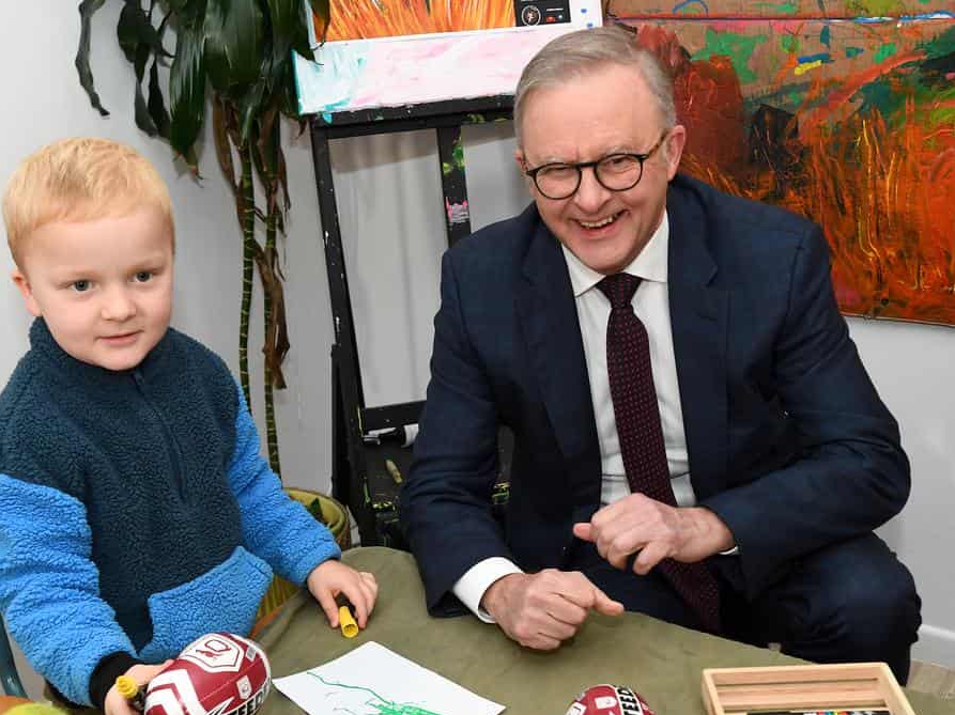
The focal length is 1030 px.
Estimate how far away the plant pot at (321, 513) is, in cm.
220.3
